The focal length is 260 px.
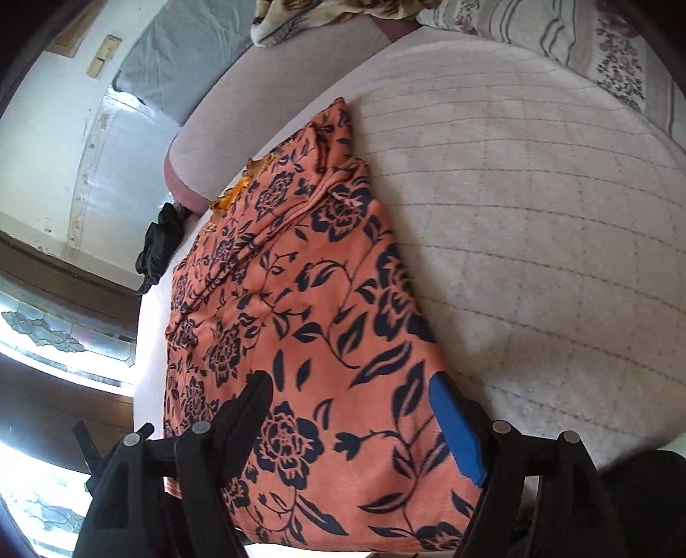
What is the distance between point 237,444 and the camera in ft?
0.241

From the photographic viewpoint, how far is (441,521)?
0.100m

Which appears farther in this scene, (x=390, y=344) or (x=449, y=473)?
(x=390, y=344)

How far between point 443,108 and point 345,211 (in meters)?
0.137

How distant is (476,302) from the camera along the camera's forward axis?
0.136 metres

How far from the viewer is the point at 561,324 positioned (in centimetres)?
10.1

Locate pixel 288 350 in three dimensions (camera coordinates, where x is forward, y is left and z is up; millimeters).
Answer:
(209, 50, -39)

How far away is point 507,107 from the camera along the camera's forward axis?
5.69 inches

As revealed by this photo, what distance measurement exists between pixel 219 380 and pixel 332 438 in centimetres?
17.5

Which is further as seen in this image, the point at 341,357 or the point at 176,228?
the point at 176,228

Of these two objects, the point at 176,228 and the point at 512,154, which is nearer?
the point at 512,154

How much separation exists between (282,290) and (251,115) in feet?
1.621

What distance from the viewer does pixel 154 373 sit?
1.489 feet

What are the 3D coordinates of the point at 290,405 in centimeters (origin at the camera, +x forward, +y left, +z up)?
(19.0, 4.5, -7.9)

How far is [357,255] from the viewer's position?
19.4 cm

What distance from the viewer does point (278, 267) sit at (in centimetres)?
26.3

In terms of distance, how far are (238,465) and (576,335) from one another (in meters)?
0.154

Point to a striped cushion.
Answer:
(600, 47)
